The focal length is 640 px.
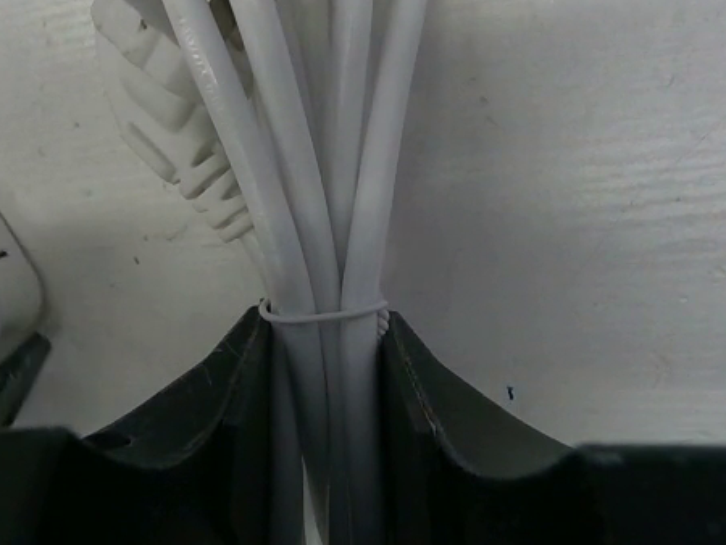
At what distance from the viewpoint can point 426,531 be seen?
0.223 feet

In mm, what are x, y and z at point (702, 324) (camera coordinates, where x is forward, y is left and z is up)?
(154, -81, -12)

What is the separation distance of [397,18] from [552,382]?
100 millimetres

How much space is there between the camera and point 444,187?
156 millimetres

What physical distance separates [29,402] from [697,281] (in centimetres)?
21.2

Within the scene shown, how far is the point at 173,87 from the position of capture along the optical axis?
0.11 m

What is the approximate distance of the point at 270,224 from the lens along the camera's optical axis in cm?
11.3

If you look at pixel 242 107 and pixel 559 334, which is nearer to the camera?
pixel 242 107

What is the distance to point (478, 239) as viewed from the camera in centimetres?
15.9

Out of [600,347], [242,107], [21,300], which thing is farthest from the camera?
[21,300]

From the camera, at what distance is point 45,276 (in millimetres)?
197

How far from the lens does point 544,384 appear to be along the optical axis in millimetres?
169

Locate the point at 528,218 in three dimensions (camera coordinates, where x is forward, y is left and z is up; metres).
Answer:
(0.154, -0.040, 0.013)

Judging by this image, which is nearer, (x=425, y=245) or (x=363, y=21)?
(x=363, y=21)

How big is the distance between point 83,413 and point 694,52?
207 mm

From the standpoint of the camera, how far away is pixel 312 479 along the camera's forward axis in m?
0.12

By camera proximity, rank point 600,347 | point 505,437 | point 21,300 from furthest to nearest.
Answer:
point 21,300 → point 600,347 → point 505,437

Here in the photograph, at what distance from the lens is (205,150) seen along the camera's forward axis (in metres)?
0.12

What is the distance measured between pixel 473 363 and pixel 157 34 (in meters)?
0.11

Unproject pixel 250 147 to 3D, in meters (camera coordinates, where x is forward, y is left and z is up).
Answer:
(0.110, 0.020, 0.022)

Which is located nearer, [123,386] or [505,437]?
[505,437]

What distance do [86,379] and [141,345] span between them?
0.093 ft
